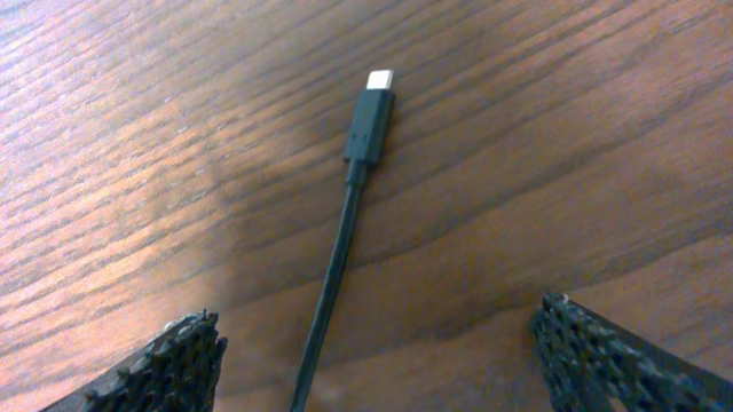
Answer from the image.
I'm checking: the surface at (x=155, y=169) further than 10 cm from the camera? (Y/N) Y
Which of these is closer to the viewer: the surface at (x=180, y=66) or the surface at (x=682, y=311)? surface at (x=682, y=311)
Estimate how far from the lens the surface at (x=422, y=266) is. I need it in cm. 10.8
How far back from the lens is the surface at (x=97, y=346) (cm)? 12.2
